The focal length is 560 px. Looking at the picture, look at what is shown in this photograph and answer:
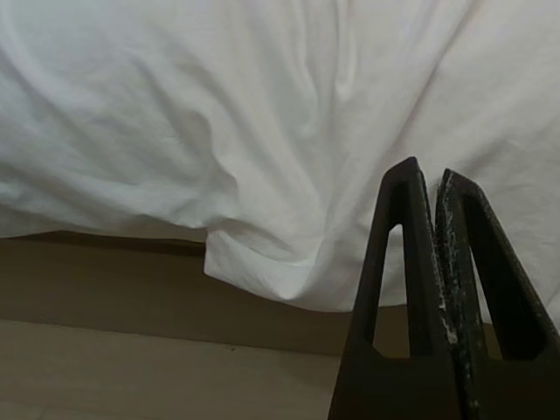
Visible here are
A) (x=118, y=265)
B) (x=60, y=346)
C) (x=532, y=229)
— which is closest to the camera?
(x=532, y=229)

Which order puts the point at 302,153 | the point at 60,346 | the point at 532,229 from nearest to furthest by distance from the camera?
the point at 532,229 < the point at 302,153 < the point at 60,346

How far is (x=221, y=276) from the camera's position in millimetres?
487

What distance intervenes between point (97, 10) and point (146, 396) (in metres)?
0.588

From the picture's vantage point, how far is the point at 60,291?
90.9 cm

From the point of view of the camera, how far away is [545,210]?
14.58 inches

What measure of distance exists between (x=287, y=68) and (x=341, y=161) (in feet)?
0.263

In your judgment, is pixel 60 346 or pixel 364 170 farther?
pixel 60 346

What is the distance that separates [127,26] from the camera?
44.8 cm

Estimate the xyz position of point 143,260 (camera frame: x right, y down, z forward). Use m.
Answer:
(-0.172, 0.067, 0.793)

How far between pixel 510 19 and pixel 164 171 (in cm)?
28.4

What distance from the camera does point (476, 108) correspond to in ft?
1.205

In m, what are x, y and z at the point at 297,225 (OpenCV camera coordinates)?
(0.015, 0.012, 0.445)

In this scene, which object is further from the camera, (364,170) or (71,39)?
(71,39)

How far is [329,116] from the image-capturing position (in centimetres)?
42.6

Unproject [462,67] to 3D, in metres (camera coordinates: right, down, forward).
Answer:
(0.125, -0.098, 0.374)

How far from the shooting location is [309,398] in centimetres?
81.9

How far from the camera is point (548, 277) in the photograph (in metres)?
0.388

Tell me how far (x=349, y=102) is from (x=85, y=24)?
0.675ft

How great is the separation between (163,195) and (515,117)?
0.278 m

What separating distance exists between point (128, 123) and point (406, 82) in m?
0.212

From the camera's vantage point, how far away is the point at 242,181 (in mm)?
442
